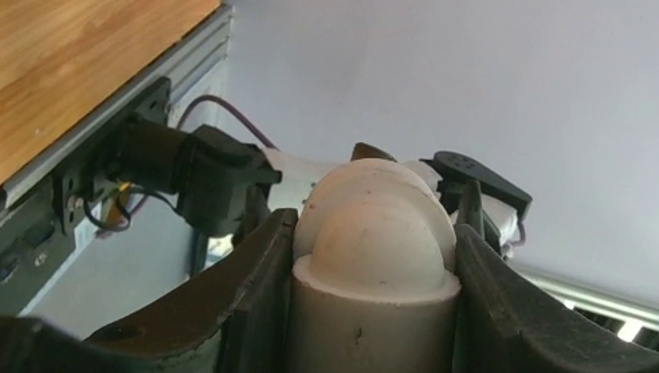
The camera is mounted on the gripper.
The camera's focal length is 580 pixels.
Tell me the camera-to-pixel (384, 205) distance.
Approximately 11.5 cm
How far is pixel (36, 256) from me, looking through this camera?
Approximately 47.8 cm
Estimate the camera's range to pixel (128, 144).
Approximately 54.1 cm
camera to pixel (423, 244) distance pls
Approximately 11.0 cm
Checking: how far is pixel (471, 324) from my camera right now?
Approximately 9.8 cm
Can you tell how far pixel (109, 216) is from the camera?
Approximately 59.2 cm
